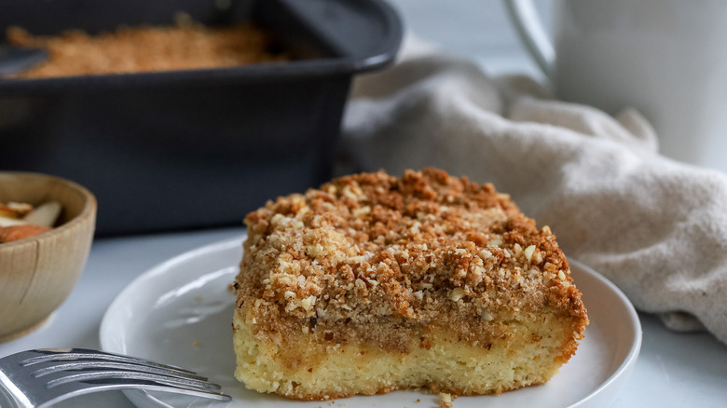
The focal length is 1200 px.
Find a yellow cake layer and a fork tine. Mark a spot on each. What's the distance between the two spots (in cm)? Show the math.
Yellow cake layer: at (396, 367), depth: about 31.9 cm
Fork tine: at (112, 366), depth: about 30.5 cm
Gap in the image plane: about 7.3 cm
Depth gap = 31.9 - 30.5 = 1.4 cm
Total distance = sqrt(gap in the image plane^2 + depth gap^2) = sqrt(7.3^2 + 1.4^2) = 7.4 cm
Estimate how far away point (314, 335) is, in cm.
31.4
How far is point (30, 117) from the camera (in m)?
0.38
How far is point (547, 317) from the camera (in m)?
0.32
